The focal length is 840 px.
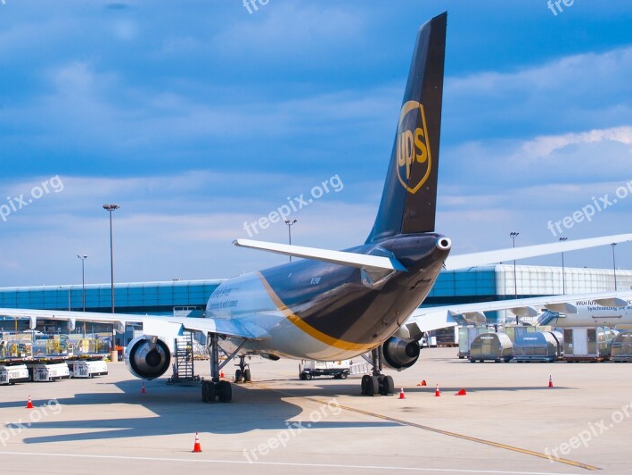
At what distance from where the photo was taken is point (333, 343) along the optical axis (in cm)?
2361

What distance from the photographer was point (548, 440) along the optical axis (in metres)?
17.4

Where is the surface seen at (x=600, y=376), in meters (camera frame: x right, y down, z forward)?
(12.66, 6.17, 37.52)

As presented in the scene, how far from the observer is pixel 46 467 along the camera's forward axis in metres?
15.0

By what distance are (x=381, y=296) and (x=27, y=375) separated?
27.3 m

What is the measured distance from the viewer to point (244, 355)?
34.3 meters

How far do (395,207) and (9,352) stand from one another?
2172 inches

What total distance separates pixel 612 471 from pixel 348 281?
389 inches

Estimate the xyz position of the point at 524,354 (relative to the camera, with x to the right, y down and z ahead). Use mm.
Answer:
(12954, 7224, 52337)

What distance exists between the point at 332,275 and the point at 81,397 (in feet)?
44.2

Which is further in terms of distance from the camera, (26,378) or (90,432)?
(26,378)

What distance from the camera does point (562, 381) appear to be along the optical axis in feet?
113

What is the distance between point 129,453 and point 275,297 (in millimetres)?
11464

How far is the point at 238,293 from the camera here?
110 ft

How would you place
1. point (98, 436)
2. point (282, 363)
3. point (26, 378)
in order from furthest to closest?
point (282, 363) → point (26, 378) → point (98, 436)

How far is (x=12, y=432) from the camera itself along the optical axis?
20817mm

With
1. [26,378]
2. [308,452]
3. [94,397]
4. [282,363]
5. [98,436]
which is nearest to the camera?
[308,452]

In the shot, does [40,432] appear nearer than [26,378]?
Yes

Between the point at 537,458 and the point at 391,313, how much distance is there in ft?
23.7

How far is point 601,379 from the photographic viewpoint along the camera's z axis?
35.2 m

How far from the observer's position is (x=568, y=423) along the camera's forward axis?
20262 millimetres

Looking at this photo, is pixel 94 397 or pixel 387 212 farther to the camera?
pixel 94 397

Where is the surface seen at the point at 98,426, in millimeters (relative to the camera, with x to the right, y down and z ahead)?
(-5584, 4841, 21644)
